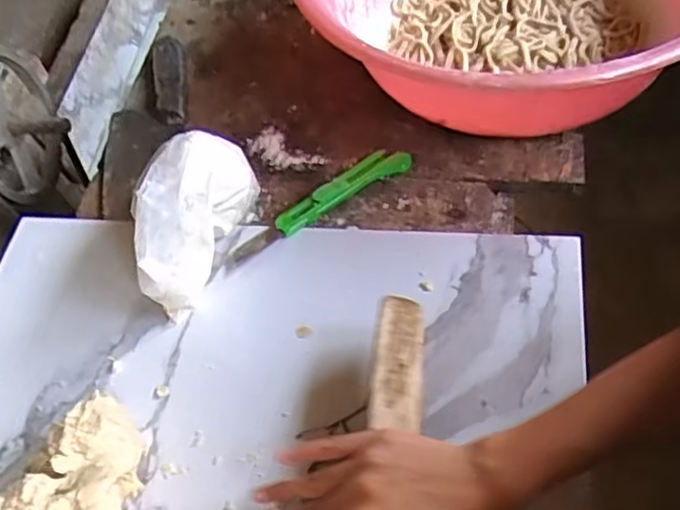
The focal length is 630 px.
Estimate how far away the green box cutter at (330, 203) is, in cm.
56.8
